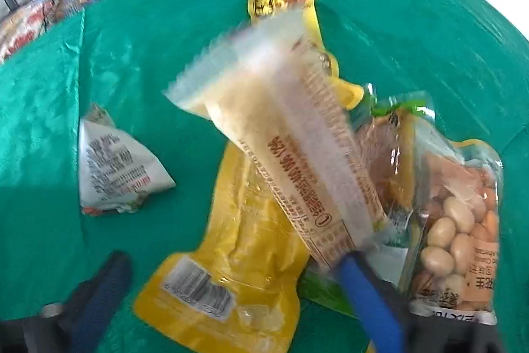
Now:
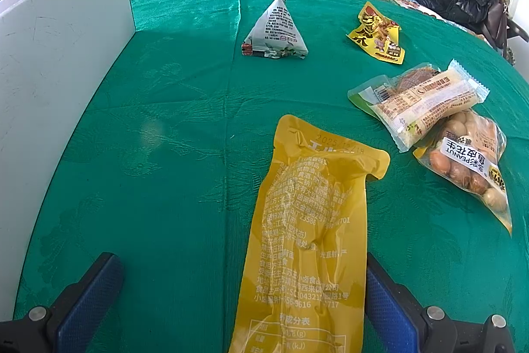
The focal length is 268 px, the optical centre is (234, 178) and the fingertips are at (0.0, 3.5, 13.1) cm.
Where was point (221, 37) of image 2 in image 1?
[63, 176]
